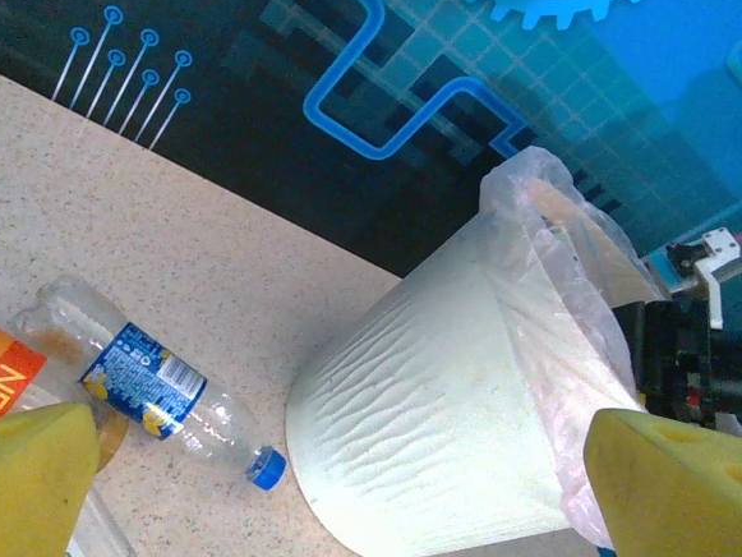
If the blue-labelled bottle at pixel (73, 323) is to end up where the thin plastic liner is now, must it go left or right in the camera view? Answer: right
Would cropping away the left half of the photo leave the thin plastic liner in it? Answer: yes
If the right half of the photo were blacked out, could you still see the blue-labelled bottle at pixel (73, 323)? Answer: yes
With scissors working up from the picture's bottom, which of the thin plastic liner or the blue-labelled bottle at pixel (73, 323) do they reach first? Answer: the blue-labelled bottle
